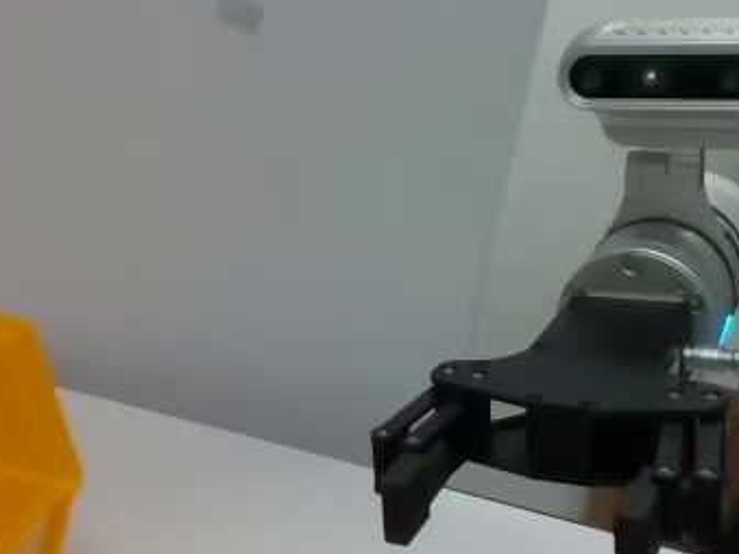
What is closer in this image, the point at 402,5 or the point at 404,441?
the point at 404,441

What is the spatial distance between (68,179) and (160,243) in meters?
0.075

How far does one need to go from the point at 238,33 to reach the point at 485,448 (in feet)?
1.758

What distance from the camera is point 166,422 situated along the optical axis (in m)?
0.857

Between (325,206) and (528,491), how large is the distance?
2.308 metres

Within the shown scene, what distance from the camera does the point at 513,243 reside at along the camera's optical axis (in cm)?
295.7

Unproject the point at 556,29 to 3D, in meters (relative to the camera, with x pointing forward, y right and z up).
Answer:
(2.709, 0.387, 0.511)

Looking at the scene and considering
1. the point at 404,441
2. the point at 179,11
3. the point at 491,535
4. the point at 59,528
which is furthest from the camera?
the point at 179,11

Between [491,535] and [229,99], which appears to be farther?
[229,99]

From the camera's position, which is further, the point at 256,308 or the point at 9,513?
the point at 256,308

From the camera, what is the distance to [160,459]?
790 millimetres

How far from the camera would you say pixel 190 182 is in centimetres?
90.6

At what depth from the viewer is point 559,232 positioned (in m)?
2.949

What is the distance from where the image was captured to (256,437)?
943 mm

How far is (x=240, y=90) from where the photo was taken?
89.5 centimetres

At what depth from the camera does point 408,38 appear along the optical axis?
891mm

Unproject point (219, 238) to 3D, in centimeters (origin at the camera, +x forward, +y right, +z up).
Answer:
(91.4, -10.4, 2.6)

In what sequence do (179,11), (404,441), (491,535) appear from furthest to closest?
(179,11)
(491,535)
(404,441)

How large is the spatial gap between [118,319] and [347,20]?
10.21 inches

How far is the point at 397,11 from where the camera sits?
2.909ft

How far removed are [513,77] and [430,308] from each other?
0.560 ft

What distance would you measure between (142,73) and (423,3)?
0.195 m

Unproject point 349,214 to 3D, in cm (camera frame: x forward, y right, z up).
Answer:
(91.4, -1.4, 4.3)
